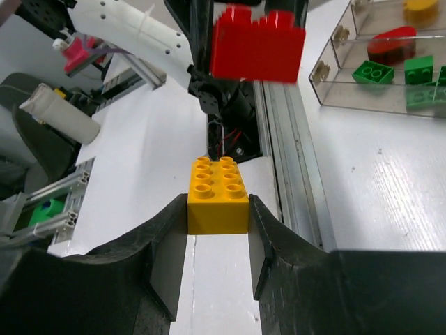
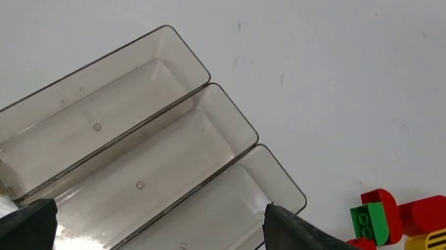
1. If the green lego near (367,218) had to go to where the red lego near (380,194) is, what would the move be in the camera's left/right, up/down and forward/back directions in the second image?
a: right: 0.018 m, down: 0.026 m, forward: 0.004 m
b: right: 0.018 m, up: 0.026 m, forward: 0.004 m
b
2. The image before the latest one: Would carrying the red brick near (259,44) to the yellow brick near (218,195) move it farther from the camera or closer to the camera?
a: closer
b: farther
b
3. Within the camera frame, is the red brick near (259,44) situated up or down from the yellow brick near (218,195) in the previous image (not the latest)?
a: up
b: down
a
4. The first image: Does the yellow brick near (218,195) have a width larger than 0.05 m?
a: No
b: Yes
a
